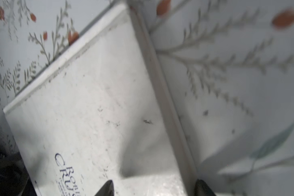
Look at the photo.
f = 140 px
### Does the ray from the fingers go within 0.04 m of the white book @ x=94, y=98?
No.

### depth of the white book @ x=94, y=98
~0.105 m.

